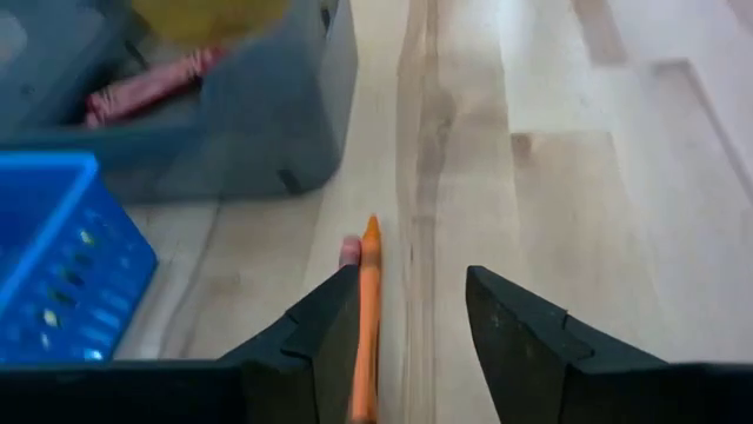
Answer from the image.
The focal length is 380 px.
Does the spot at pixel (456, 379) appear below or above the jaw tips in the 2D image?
below
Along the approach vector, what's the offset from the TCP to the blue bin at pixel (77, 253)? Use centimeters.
approximately 2.3 cm
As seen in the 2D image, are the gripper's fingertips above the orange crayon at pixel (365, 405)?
yes
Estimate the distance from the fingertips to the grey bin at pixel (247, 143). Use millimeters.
approximately 90 mm
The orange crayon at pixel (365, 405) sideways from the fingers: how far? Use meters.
0.015 m left
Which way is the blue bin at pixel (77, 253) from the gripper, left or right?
left
